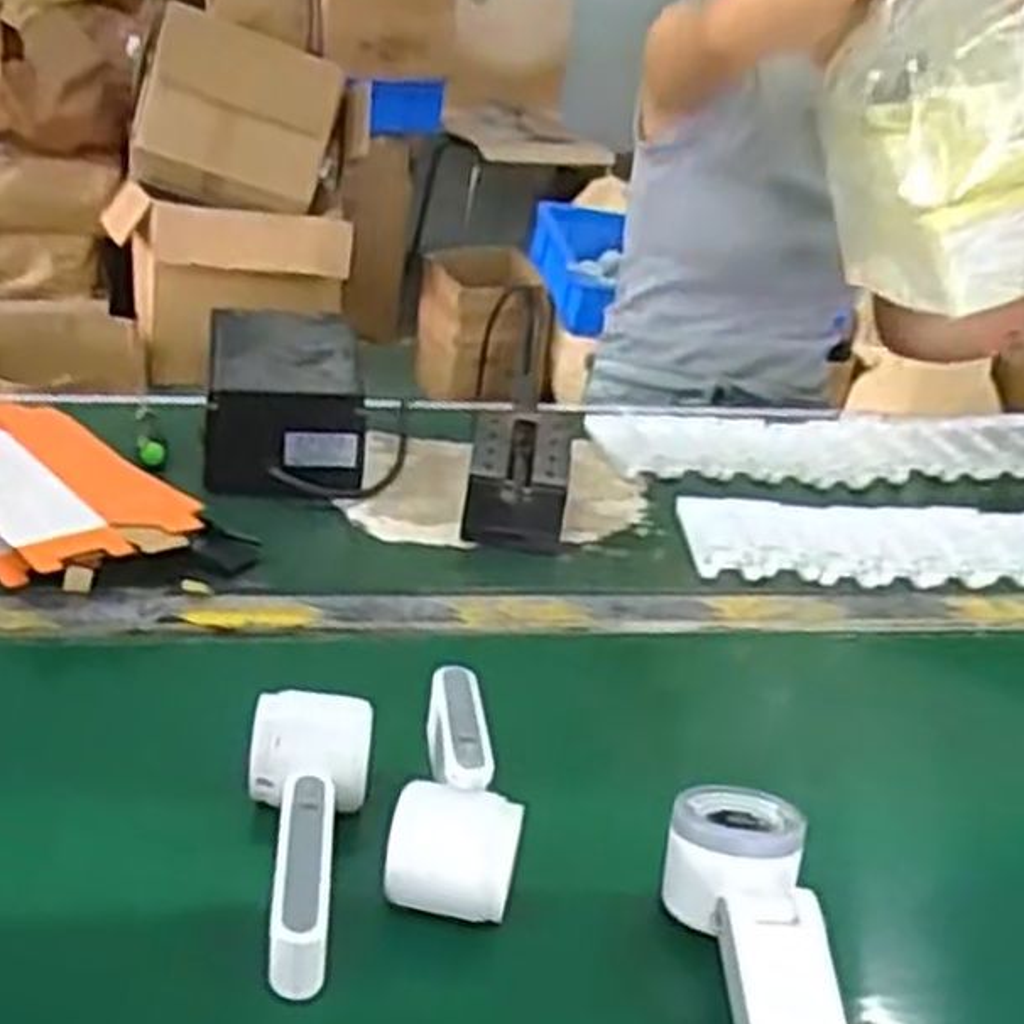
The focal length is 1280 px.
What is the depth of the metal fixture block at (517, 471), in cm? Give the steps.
Edge pixels: (527, 406), (510, 548)
True span ≈ 9.8 cm
Span in the image = sqrt((527 - 510)^2 + (548 - 406)^2) = 143 px
Depth = focal length * true span / span in the image = 1280 * 9.8 / 143 = 87.7 cm
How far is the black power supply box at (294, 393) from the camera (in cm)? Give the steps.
Edge pixels: (283, 311), (283, 497)
True span ≈ 13.6 cm
Span in the image = 497 - 311 = 186 px
Depth = focal length * true span / span in the image = 1280 * 13.6 / 186 = 93.6 cm
